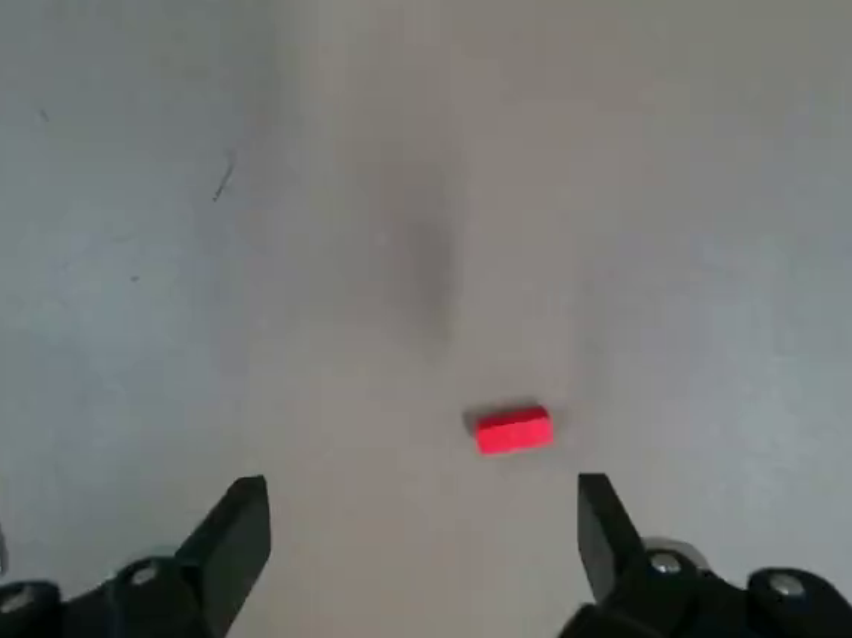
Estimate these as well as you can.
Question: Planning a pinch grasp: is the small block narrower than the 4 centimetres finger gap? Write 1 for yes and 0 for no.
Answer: 1

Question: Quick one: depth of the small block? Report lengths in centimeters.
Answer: 24.2 centimetres.

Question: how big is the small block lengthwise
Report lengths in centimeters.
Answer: 3.3 centimetres.

